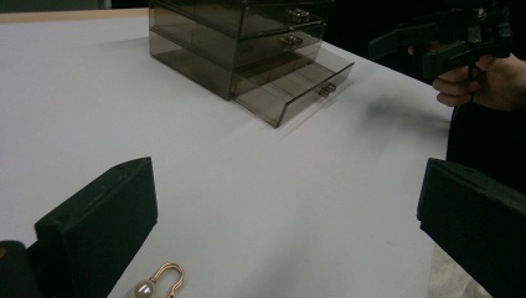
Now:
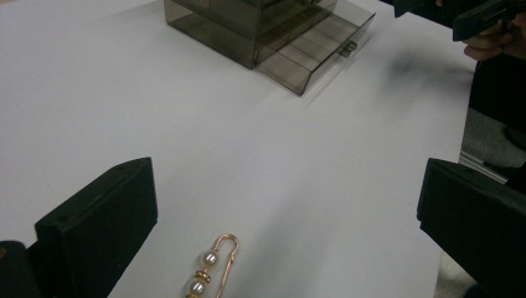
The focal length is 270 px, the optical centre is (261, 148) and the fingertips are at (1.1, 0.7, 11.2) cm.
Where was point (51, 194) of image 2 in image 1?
out of view
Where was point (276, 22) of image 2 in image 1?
[256, 58]
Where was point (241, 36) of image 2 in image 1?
[219, 67]
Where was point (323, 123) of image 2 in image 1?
[298, 155]
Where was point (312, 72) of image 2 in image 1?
[287, 104]
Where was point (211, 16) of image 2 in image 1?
[192, 48]
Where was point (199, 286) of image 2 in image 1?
out of view
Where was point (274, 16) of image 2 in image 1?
[254, 52]
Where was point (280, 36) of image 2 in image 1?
[261, 73]
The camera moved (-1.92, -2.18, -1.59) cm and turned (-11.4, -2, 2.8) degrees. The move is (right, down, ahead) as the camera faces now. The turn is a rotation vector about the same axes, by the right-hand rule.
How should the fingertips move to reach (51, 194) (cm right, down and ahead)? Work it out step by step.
Match in image 1: out of view, so can't triangulate
Depth ≈ 18.0 cm
Right of the camera ≈ -14.2 cm
Down from the camera ≈ 3.1 cm
From the fingertips = (right, down, depth) - fingertips = (-14.2, 3.1, 18.0) - (1.1, 0.7, 11.2) = (-15.3, 2.4, 6.8) cm
Would the fingertips close on that exact spot? no
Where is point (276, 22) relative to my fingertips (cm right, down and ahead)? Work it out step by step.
Match in image 1: (256, 58)
Lens distortion: small
With the camera's turn undone = (256, 58) rotated by (11.4, 2, -2.8) degrees = (259, -7)
Parallax in y = -7 - 22 = -29 px
Pixels from centre = -7 - 148 = -155 px
Depth = (focal length * move down - pixels from centre * move ahead) / parallax = (270 * (-2.18) - (-155) * (-1.59)) / (-29) = (-588.6 - 246.45) / (-29) = -835.05 / (-29) = 28.8 cm
Right of the camera = (x - centre x) * depth / focal length = (276 - 261) * 28.8 / 270 = 1.6 cm
Down from the camera = (y - centre y) * depth / focal length = (22 - 148) * 28.8 / 270 = -13.4 cm
From the fingertips = (right, down, depth) - fingertips = (1.6, -13.4, 28.8) - (1.1, 0.7, 11.2) = (0.5, -14.1, 17.6) cm
Would the fingertips close on that exact spot? no
